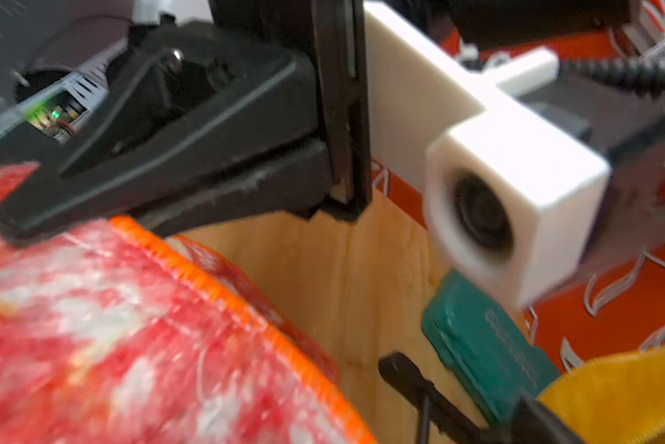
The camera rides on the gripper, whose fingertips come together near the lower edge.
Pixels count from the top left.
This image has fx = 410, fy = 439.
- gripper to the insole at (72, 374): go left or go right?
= left
